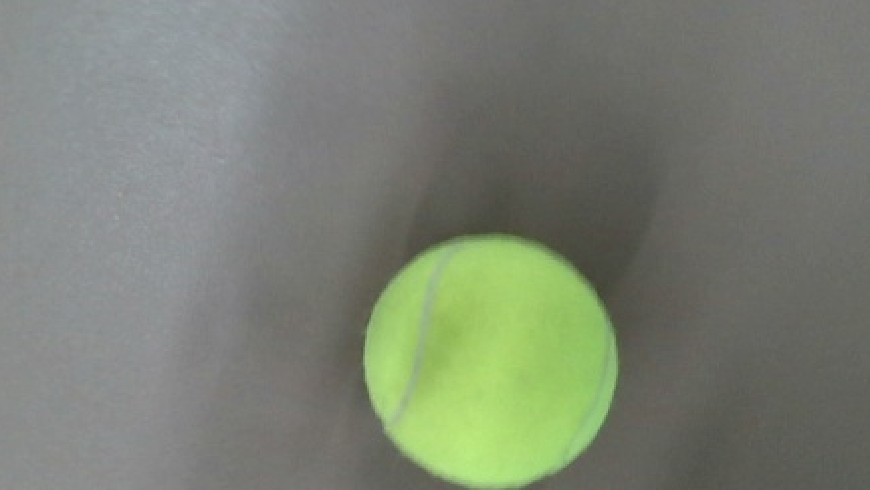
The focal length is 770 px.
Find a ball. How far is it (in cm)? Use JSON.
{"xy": [490, 360], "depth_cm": 15.8}
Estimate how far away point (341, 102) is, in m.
0.199
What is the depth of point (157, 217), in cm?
20.5
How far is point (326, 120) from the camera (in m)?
0.200
